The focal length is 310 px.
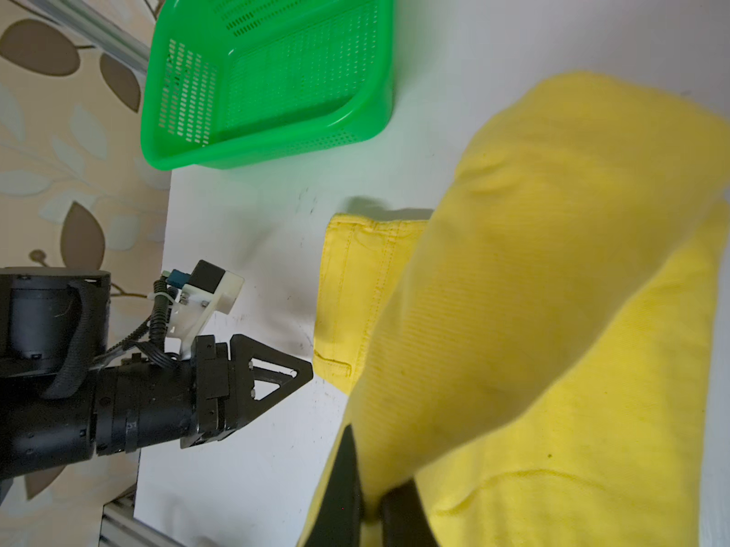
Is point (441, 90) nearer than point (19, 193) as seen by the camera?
Yes

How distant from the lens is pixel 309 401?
366 mm

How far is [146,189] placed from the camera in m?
0.586

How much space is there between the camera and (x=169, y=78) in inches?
17.55

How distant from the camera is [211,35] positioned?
0.473 meters

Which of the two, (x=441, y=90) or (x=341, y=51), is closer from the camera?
(x=441, y=90)

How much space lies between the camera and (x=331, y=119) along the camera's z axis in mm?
279

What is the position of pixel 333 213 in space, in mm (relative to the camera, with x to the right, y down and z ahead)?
(-38, -70, 379)

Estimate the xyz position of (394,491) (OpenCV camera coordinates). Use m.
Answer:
(0.007, 0.044, 0.068)

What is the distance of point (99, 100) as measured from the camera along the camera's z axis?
0.521 meters

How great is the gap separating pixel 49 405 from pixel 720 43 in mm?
532

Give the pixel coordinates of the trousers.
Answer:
(538, 283)

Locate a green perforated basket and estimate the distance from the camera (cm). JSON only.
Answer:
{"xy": [266, 146], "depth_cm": 32.4}

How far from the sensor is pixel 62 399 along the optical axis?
197mm

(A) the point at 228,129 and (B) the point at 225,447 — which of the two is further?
(A) the point at 228,129

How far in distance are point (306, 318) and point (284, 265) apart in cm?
7.6

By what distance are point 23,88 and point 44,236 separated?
199 millimetres

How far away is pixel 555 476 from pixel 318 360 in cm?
23.3

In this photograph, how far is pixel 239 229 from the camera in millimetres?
455
